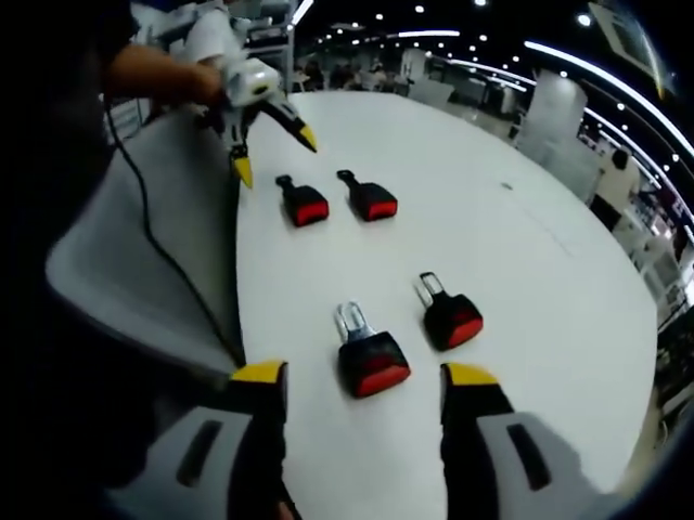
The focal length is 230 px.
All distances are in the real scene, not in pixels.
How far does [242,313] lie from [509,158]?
97.2 cm

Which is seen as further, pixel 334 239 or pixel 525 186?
pixel 525 186

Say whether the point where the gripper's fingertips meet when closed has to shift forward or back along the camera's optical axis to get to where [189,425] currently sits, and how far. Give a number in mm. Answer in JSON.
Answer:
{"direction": "back", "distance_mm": 79}

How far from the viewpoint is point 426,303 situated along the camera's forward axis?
0.767ft

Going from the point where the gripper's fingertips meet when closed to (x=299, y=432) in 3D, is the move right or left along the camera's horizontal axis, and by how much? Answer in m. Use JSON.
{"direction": "left", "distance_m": 0.048}

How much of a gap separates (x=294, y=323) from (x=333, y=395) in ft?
0.25

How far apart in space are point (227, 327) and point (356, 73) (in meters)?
5.45

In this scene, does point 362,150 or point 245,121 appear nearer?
point 245,121

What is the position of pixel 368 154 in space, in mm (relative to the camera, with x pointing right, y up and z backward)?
(30, 254, -480)

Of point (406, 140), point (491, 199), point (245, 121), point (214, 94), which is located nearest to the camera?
point (214, 94)

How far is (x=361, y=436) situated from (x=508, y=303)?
0.740 ft

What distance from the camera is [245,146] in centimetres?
29.5

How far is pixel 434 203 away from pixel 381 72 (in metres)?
5.39

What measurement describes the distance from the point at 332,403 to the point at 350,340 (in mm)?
58

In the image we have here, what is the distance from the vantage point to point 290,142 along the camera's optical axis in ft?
1.69

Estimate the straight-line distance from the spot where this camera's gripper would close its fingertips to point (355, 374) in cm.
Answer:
3.9

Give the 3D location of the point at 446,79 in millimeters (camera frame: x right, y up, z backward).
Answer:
(2141, 4386, -3747)

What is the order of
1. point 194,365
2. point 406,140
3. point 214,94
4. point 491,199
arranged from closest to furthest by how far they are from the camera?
point 194,365 → point 214,94 → point 491,199 → point 406,140

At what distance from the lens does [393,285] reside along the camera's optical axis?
24.6 centimetres

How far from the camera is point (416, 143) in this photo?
22.81 inches

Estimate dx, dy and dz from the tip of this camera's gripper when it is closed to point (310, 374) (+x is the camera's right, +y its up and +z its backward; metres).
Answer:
(-0.042, -0.031, -0.053)

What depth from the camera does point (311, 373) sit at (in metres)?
0.18

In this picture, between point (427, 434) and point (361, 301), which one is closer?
point (427, 434)

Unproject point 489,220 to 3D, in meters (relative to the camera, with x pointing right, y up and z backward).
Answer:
(0.238, 0.081, -0.352)

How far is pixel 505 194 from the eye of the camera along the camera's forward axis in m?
0.44

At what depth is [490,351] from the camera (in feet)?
0.65

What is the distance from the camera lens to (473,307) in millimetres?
202
